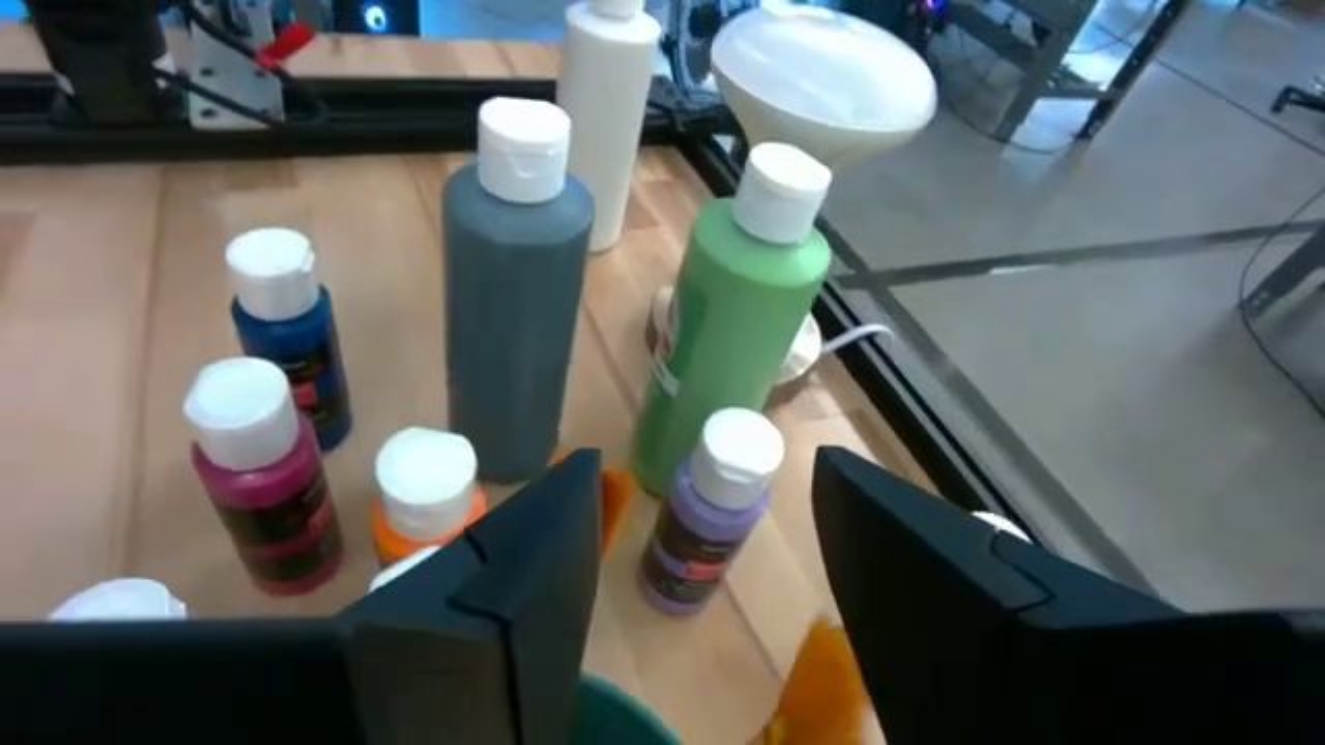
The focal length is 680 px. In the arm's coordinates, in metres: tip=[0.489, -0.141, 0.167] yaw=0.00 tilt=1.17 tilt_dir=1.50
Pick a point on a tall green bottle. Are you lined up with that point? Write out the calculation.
Tall green bottle: pixel (756, 251)
Going straight down, the gripper lands: below the picture
Error right in the picture ≈ 0.027 m
Error up in the picture ≈ 0.119 m
Picture right, in the arm's axes = (cos(yaw), sin(yaw)) = (cos(0.00), sin(0.00)) = (1.000, 0.000)
Picture up, in the arm's axes = (-sin(yaw), cos(yaw)) = (0.000, 1.000)
Move = error right * picture right + error up * picture up = 0.027 * (1.000, 0.000) + 0.119 * (0.000, 1.000) = (0.027, 0.119) m
Target = tip + move = (0.489, -0.141) + (0.027, 0.119) = (0.516, -0.022) m
Length of the move = sqrt(0.027^2 + 0.119^2) = 0.122 m
Lined up (within 0.02 m)? 0.122 >= 0.02, so no
